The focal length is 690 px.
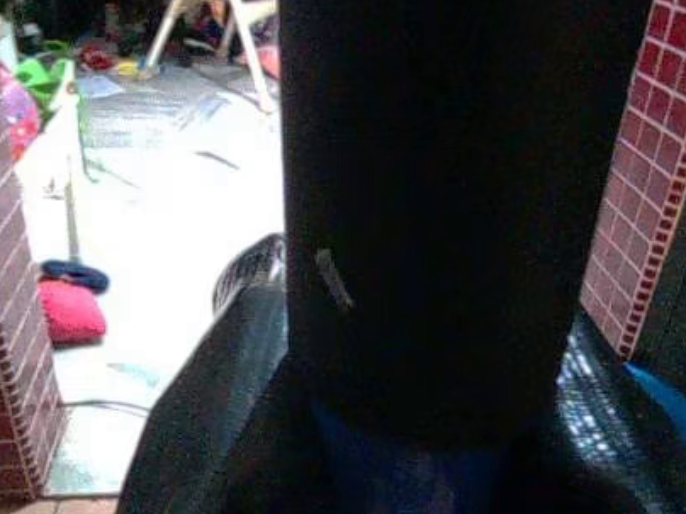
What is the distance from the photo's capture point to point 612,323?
104.1 cm

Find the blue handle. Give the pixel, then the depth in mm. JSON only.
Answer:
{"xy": [404, 513], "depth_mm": 65}

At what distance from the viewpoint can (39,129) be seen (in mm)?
1208

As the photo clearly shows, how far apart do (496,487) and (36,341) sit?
3.516ft

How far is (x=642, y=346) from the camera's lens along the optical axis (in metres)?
1.01

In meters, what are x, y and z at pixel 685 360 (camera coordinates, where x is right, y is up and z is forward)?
(0.500, -0.151, 1.020)

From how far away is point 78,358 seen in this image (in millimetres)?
1303

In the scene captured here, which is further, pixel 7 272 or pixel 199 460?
pixel 7 272

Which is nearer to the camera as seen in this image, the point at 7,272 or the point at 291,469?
the point at 291,469

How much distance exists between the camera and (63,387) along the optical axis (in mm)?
1236

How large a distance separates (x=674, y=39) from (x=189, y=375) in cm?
95.5

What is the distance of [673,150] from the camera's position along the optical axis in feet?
2.88

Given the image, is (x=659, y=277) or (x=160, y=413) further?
(x=659, y=277)

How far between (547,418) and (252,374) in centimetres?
2.7

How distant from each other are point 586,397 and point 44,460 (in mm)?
1130

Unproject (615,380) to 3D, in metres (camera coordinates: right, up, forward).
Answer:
(0.026, -0.012, 0.066)

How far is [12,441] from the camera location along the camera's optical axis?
3.193 feet

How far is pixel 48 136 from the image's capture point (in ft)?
3.99
